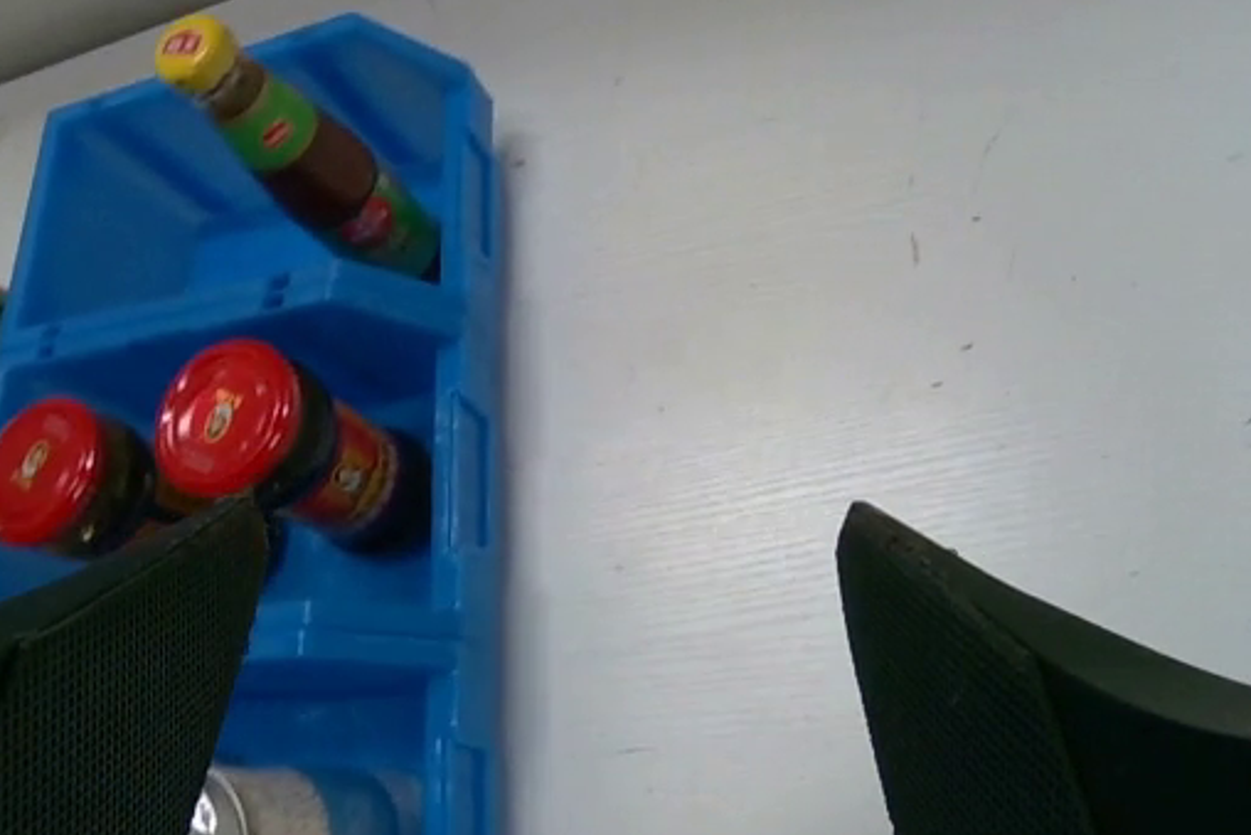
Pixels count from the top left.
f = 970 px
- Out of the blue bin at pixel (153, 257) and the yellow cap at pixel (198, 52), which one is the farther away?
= blue bin
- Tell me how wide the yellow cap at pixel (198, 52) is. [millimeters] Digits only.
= 32
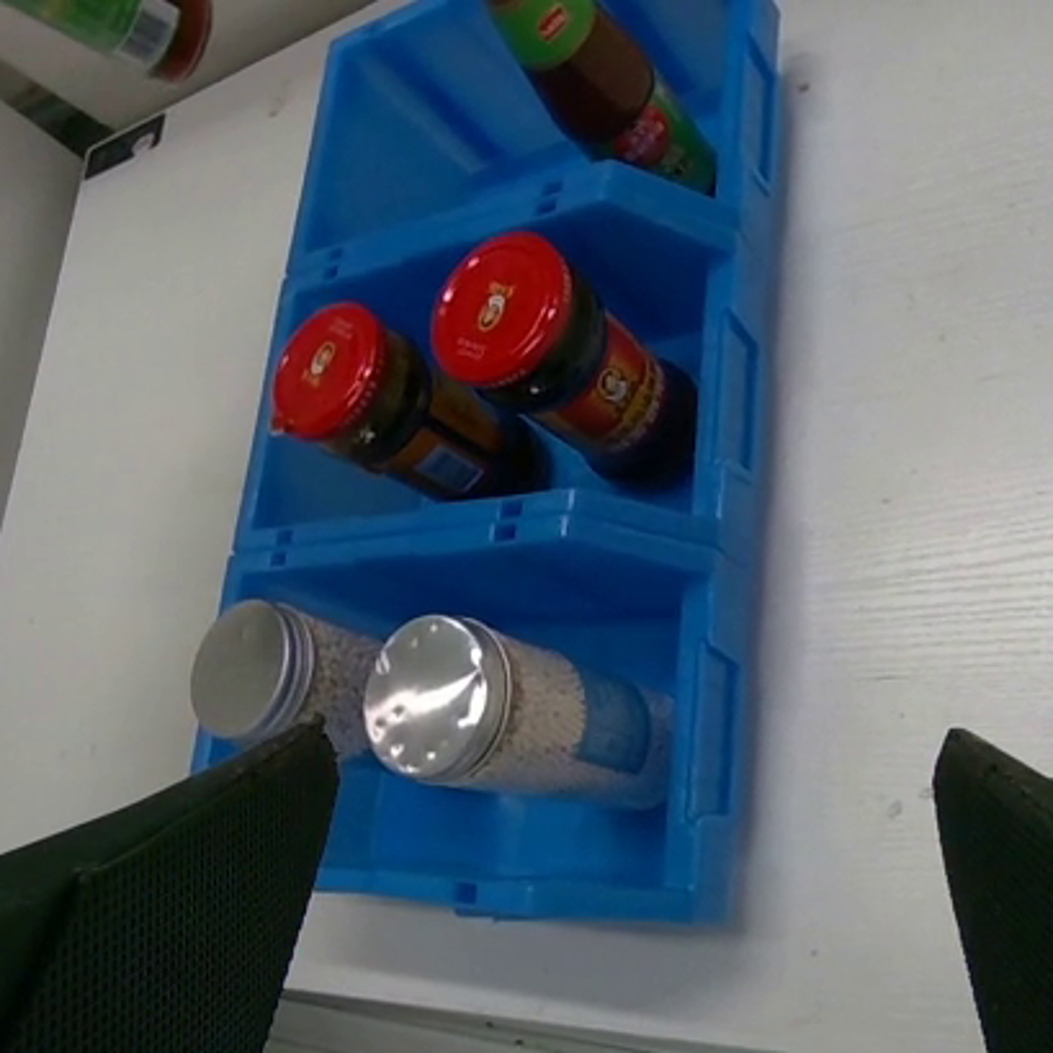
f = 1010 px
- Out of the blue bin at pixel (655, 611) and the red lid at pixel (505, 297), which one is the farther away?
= blue bin
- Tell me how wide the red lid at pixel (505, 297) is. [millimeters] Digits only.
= 65
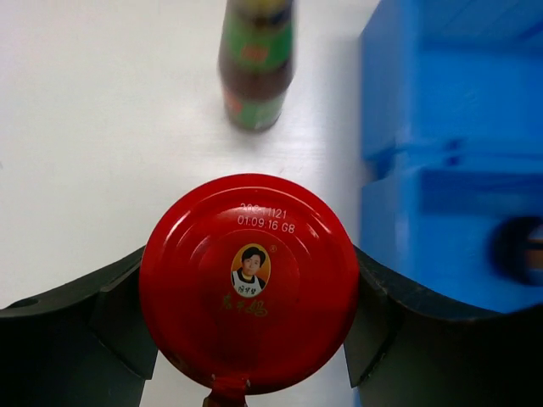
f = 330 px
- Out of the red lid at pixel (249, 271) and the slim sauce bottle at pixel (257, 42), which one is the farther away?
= slim sauce bottle
